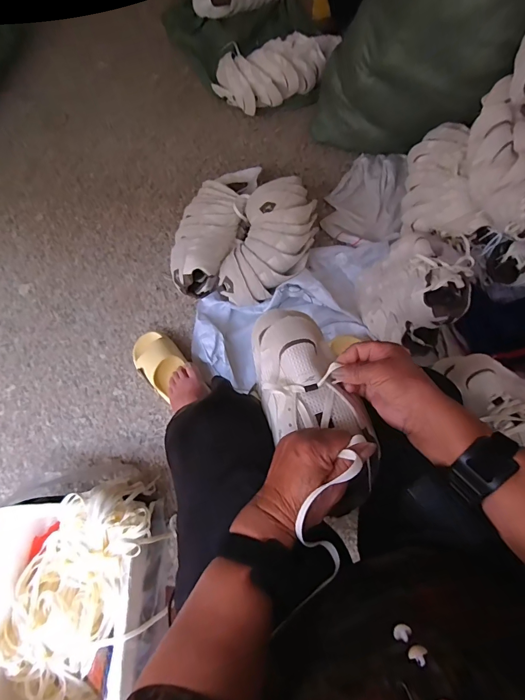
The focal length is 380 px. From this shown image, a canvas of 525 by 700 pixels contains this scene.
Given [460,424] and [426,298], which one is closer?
[460,424]

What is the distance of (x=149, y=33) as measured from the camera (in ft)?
4.782

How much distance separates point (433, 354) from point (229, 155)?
0.876 meters

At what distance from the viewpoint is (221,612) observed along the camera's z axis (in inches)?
11.34

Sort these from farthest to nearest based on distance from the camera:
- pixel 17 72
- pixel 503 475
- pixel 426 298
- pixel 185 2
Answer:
pixel 185 2 → pixel 17 72 → pixel 426 298 → pixel 503 475

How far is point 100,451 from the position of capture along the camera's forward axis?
84.5 cm

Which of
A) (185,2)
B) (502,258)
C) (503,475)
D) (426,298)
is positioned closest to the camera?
(503,475)

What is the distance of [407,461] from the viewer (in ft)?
1.331

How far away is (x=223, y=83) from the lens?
1.222 metres

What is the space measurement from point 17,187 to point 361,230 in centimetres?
104.7

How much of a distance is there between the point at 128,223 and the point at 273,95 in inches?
24.49

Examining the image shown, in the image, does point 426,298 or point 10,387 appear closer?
point 426,298

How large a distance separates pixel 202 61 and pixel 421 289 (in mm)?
1268

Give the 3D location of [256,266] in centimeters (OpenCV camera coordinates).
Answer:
(-1.3, -20.1, 90.6)

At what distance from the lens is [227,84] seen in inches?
47.89

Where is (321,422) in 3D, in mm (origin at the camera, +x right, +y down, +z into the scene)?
(65, 79, 409)

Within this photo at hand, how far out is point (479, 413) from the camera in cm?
64.0

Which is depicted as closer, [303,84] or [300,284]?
[300,284]

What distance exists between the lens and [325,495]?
0.326m

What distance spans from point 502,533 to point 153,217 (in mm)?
1099

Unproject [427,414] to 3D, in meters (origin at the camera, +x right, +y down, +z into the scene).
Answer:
(0.156, 0.061, 0.354)

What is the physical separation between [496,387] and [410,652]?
535 mm

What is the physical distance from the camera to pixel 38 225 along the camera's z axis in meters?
1.100
